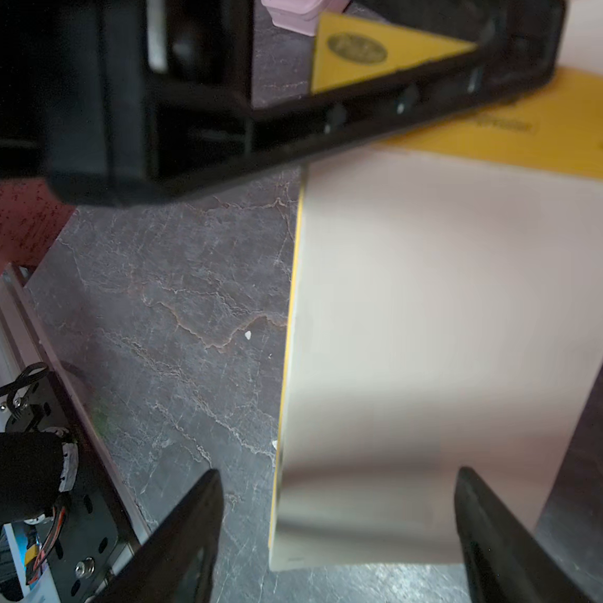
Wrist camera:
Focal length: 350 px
Q1. What's the left-right, up-down, front-back correction to get the jaws on the pink case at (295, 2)? Tell me briefly.
A1. That's 3.8 centimetres left, 16.5 centimetres up and 34.5 centimetres forward.

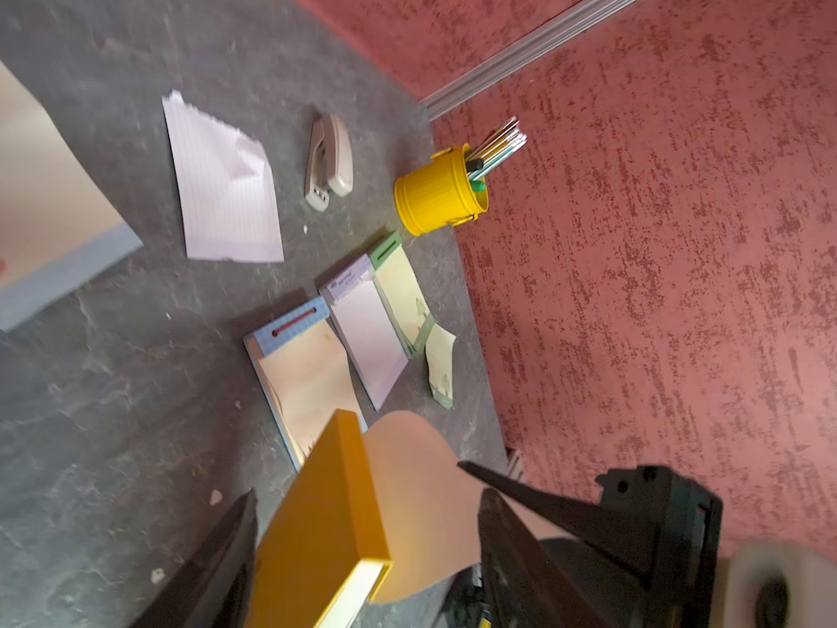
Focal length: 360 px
Q2. What's the left-right, up-down, front-back correction to get the jaws on the small beige stapler? Tell me briefly.
A2. That's 4.0 centimetres left, 6.1 centimetres up and 36.7 centimetres forward.

